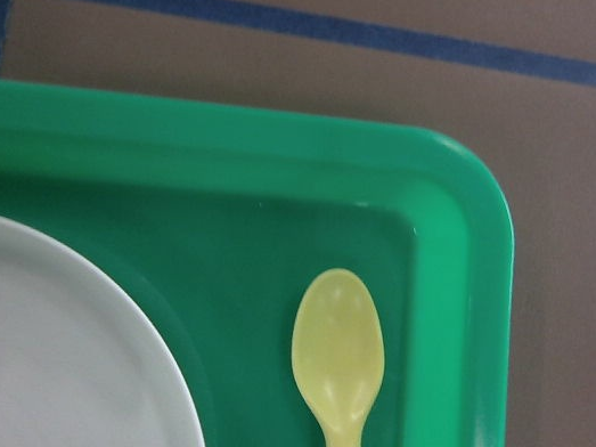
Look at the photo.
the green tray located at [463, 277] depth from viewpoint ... 0.190 meters
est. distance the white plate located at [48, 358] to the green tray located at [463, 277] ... 0.148 meters
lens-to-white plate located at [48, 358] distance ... 0.184 meters
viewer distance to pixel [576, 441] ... 0.219 meters
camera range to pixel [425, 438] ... 0.197 meters
